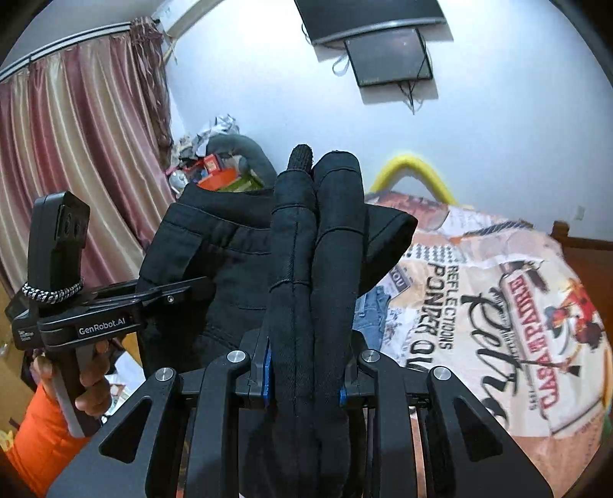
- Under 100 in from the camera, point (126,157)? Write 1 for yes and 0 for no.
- 1
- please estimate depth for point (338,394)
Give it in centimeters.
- About 7.0 cm.
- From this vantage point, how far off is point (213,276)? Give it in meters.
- About 0.183 m.
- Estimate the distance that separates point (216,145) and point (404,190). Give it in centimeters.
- About 122.2 cm.
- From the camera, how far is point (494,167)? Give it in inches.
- About 35.5 in.
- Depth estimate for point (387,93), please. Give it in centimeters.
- About 96.9 cm.
